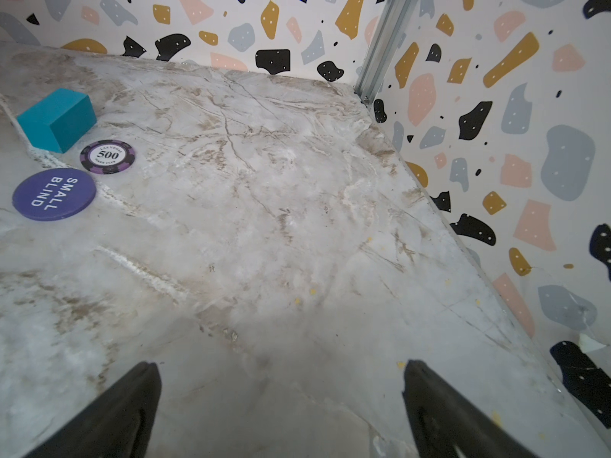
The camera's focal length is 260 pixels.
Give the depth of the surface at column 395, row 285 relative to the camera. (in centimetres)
20.8cm
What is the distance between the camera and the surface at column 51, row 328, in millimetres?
126mm
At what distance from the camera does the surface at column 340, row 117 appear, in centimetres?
34.9cm
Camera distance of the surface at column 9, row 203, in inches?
6.2in
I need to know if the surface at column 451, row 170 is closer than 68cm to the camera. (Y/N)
Y
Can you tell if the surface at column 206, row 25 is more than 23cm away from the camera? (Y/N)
Y
